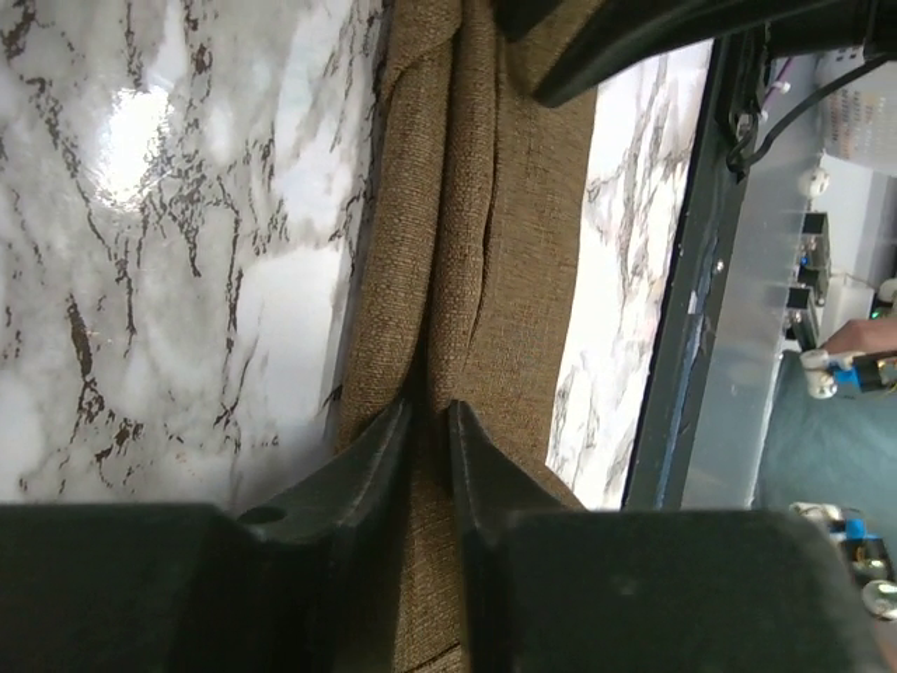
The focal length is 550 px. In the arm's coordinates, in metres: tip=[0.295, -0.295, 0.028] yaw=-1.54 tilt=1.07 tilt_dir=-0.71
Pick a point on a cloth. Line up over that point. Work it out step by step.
Cloth: at (463, 318)
Where the gripper would land: (428, 412)
Error right in the picture ≈ 0.009 m
Error up in the picture ≈ 0.026 m
Picture right, in the arm's axes = (cos(yaw), sin(yaw)) = (cos(-1.54), sin(-1.54)) = (0.031, -1.000)
Picture up, in the arm's axes = (-sin(yaw), cos(yaw)) = (1.000, 0.031)
Move = error right × picture right + error up × picture up = 0.009 × (0.031, -1.000) + 0.026 × (1.000, 0.031) = (0.026, -0.008) m
Goal = tip + move = (0.295, -0.295) + (0.026, -0.008) = (0.321, -0.303) m
Length of the move = √(0.026² + (-0.008)²) = 0.027 m
Lined up to begin with (within 0.02 m)? 0.027 ≥ 0.02, so no
